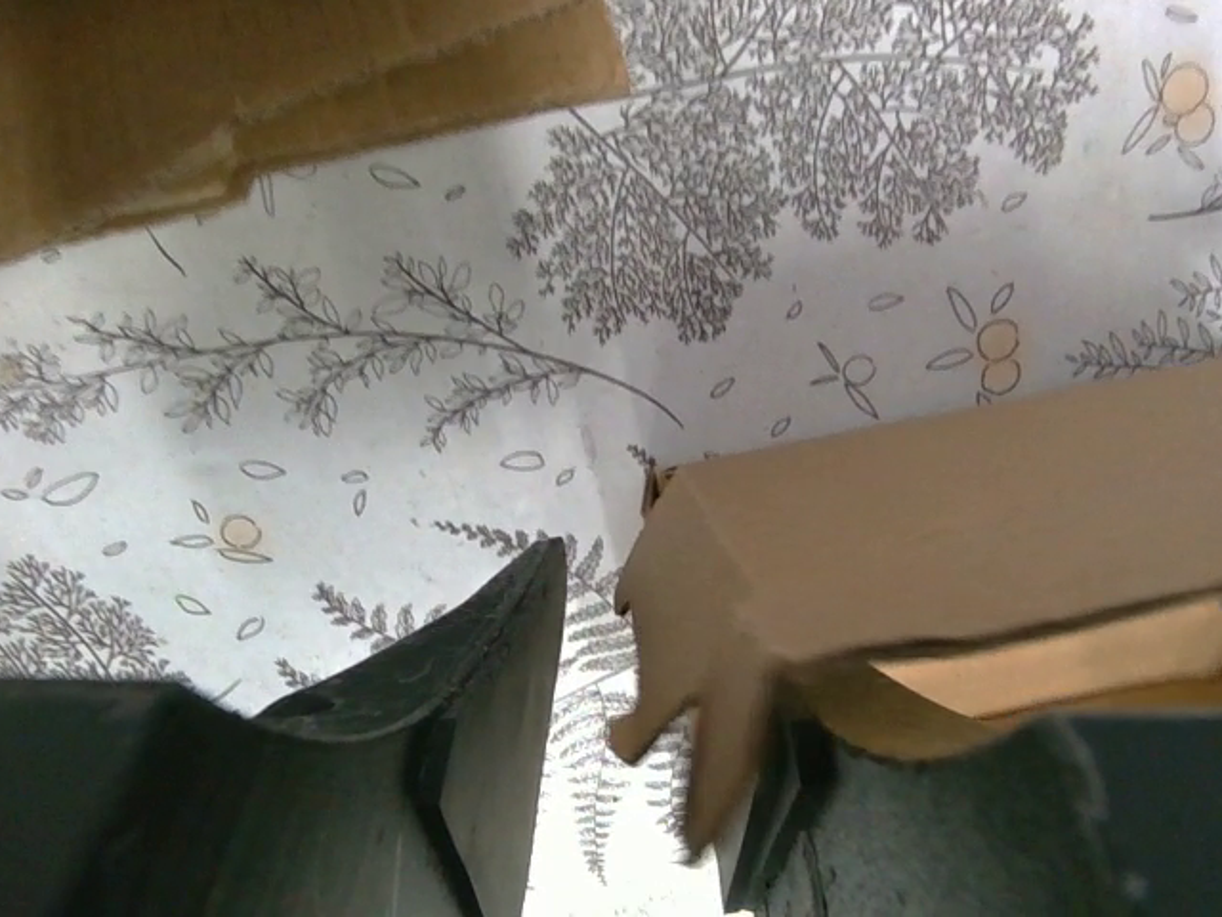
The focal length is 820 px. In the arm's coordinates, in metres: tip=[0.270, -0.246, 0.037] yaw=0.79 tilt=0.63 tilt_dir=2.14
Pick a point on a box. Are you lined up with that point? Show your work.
Box: at (65, 119)
Going straight down, the gripper lands at: (604, 522)
Gap right in the picture ≈ -0.071 m
Gap up in the picture ≈ 0.072 m
Picture right, in the arm's axes = (cos(yaw), sin(yaw)) = (cos(0.79), sin(0.79)) = (0.704, 0.710)
Picture up, in the arm's axes = (-sin(yaw), cos(yaw)) = (-0.710, 0.704)
Move = gap right * picture right + gap up * picture up = -0.071 * (0.704, 0.710) + 0.072 * (-0.710, 0.704) = (-0.101, 0.000) m
New position = tip + move = (0.270, -0.246) + (-0.101, 0.000) = (0.169, -0.246) m
Distance to move = sqrt((-0.101)^2 + 0.000^2) = 0.101 m
Lined up (within 0.02 m)? 0.101 >= 0.02, so no
